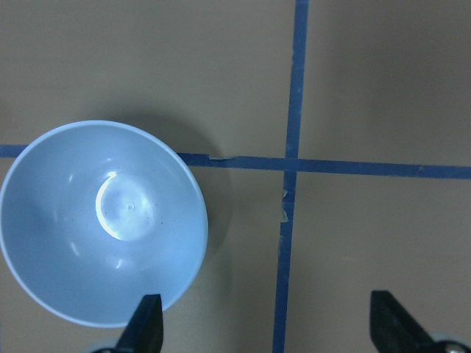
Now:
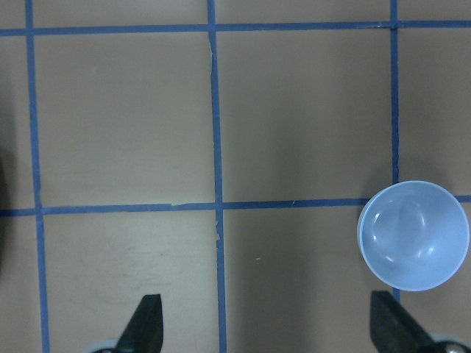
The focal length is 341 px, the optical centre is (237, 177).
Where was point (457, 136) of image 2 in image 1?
out of view
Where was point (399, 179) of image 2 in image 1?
out of view
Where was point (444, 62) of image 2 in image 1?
out of view
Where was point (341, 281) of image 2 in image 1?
out of view
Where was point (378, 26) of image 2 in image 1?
out of view
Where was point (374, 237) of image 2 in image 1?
out of view
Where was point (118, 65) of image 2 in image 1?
out of view
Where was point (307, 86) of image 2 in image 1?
out of view
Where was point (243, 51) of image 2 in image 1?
out of view
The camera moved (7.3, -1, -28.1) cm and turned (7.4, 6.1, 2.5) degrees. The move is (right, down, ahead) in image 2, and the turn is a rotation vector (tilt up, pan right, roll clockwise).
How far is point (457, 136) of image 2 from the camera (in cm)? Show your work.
Same point in image 1: out of view, so can't triangulate
Estimated depth ≈ 46.7 cm
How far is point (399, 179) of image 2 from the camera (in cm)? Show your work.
Same point in image 1: out of view, so can't triangulate
Estimated depth ≈ 46.8 cm
